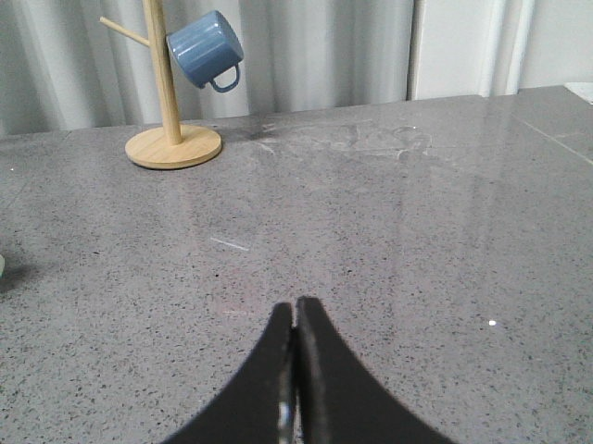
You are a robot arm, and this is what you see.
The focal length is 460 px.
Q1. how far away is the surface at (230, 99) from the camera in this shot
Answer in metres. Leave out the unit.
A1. 0.77

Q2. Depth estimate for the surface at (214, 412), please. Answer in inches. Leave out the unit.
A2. 3

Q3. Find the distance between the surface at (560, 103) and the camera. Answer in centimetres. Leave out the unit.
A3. 73

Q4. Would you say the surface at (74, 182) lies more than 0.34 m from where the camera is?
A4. Yep.

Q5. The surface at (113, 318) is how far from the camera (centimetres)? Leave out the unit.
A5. 35

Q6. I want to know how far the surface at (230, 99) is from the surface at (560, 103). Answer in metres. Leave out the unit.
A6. 0.53

